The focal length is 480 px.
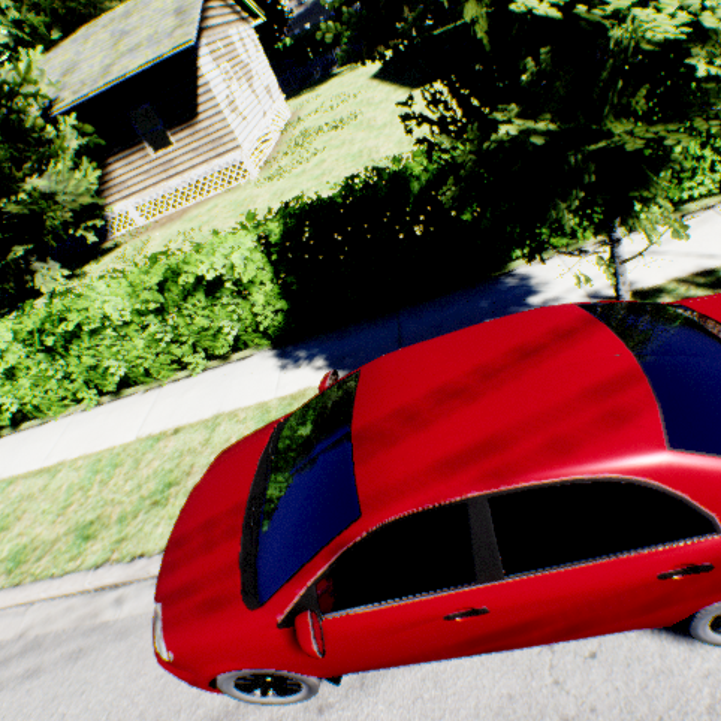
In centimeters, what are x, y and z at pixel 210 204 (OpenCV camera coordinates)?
(-533, -556, 1649)

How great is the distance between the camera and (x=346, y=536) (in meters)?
2.73

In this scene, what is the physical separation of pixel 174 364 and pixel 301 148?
12371 millimetres

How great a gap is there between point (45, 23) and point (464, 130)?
2272cm

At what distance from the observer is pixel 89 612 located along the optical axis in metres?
4.98

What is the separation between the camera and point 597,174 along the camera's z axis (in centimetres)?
310

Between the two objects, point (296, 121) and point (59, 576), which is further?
point (296, 121)

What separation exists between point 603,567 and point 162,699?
3.63 metres

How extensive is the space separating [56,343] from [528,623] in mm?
7546

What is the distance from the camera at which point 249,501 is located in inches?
146

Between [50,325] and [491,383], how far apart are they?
7.44 m

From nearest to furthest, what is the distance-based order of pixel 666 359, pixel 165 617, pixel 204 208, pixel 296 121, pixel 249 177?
1. pixel 666 359
2. pixel 165 617
3. pixel 204 208
4. pixel 249 177
5. pixel 296 121

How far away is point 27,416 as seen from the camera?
8608 mm

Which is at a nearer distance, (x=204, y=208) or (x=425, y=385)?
(x=425, y=385)

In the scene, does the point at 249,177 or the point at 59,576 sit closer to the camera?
the point at 59,576

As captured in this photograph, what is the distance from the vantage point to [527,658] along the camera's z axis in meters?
3.29

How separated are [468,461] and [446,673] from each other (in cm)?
177

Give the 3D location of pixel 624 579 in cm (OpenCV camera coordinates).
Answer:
(131, 108, 249)

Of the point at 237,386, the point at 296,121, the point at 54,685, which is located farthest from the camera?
the point at 296,121

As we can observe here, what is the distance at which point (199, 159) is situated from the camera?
54.0ft

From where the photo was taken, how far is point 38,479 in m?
7.02

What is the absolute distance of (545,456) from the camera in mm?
2462

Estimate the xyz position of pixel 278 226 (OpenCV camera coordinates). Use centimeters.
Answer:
(-104, -172, 596)
